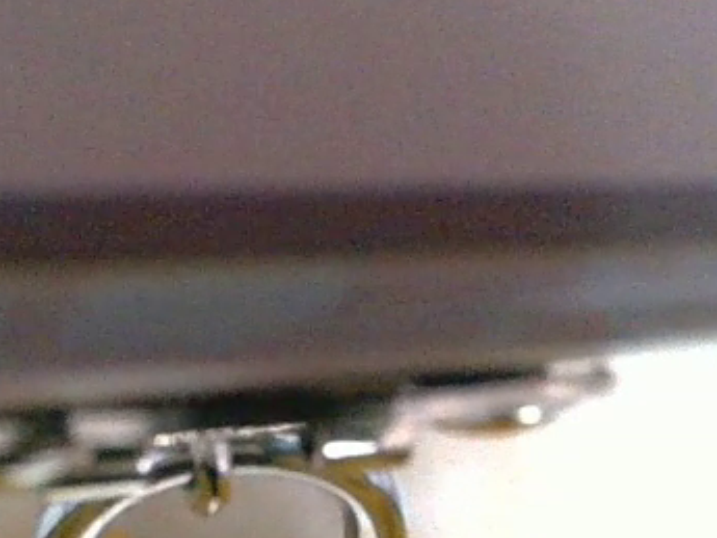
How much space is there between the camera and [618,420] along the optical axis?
0.124m

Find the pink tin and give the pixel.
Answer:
[248,23]

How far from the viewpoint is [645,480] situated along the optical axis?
0.412ft

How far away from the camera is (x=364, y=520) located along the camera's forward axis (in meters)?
0.071

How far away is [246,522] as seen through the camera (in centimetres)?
10.1

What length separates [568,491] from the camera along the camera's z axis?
120 mm
